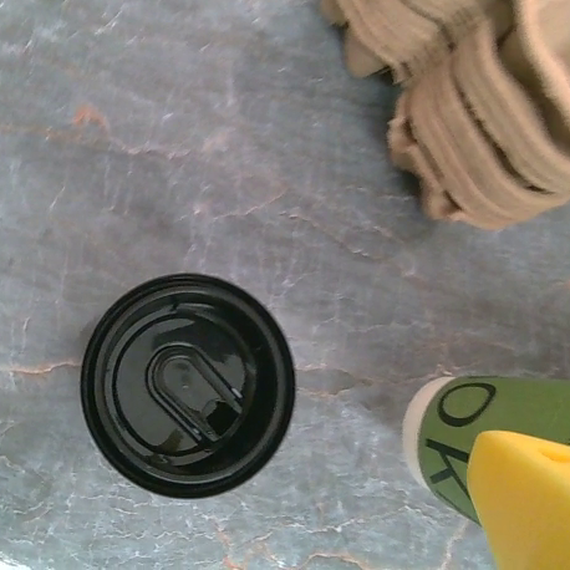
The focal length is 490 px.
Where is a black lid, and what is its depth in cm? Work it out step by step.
Pixel: (188, 385)
Edges: (187, 274), (187, 497)
Apparent size = 497 - 274 = 223 px
Physical size ≈ 9.3 cm
Depth = focal length × physical size / apparent size = 490 × 9.3 / 223 = 20.4 cm
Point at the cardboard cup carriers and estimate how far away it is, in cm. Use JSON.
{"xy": [502, 85], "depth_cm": 23.0}
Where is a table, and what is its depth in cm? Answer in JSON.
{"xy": [18, 159], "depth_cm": 25.8}
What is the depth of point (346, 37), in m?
0.32
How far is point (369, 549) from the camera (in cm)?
28.9
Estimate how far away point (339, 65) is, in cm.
33.8
